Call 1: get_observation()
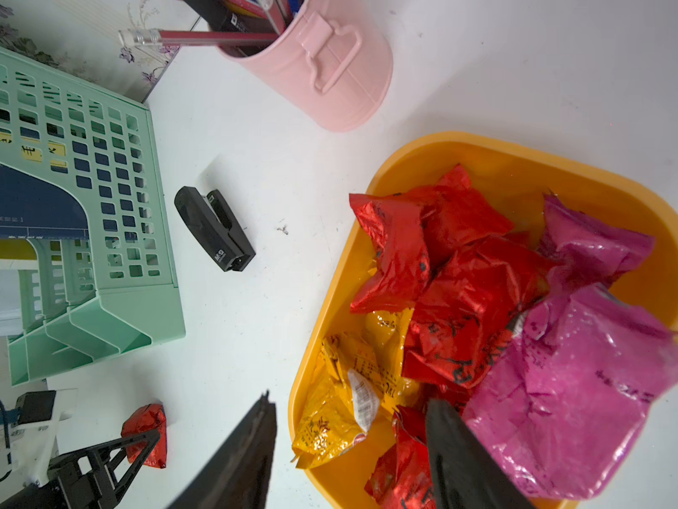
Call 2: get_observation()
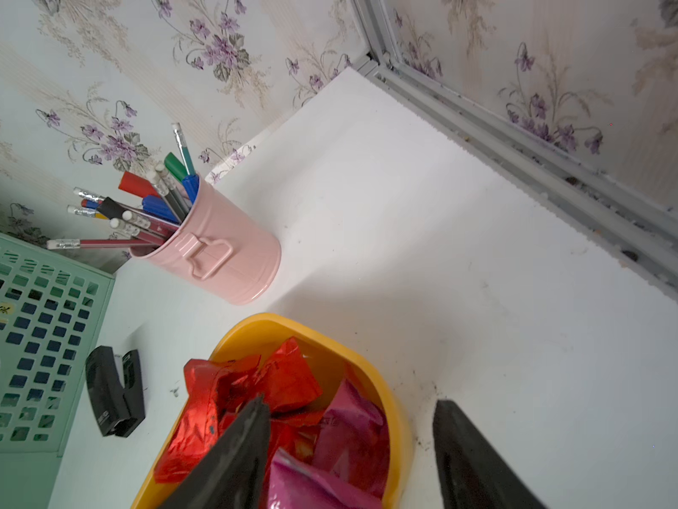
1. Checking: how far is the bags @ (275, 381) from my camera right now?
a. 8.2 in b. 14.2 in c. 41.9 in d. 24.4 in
a
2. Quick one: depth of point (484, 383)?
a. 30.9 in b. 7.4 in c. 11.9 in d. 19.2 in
b
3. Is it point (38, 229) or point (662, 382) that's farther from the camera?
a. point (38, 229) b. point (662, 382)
a
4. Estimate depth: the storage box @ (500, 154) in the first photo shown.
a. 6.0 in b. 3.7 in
a
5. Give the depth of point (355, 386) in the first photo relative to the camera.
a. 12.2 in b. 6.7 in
b
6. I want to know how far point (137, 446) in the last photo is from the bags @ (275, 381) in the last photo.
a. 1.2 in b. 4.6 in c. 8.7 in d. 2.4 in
c
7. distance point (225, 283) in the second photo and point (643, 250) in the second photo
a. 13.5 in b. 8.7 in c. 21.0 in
a
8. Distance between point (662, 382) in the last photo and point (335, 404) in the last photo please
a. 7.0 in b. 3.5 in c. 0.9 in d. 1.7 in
a
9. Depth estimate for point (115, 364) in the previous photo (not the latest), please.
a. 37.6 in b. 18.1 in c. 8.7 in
b
